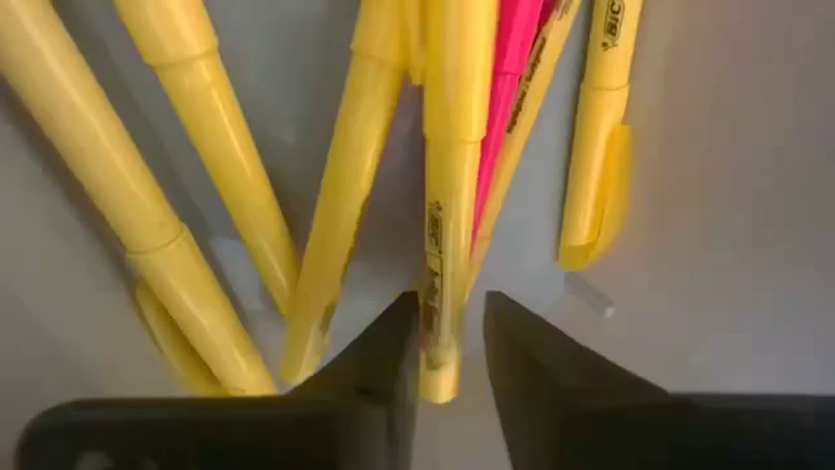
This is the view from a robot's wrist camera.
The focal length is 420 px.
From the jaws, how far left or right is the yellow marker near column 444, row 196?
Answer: 4 mm left
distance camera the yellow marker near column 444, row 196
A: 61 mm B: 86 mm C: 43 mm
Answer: B
